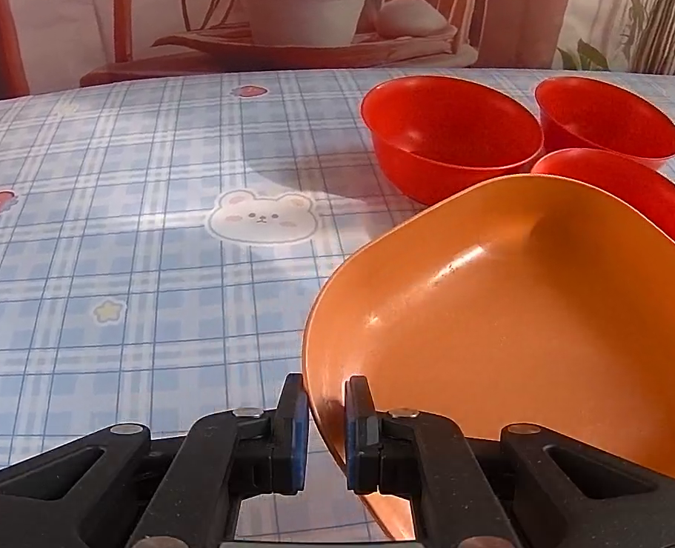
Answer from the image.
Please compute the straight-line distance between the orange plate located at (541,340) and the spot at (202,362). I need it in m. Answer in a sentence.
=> In the real scene, the orange plate located at (541,340) and the spot at (202,362) are separated by 0.157 m, point to point.
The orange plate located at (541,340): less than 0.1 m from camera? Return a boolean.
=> False
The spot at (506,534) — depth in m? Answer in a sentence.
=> Looking through the camera, the spot at (506,534) is about 0.062 m away.
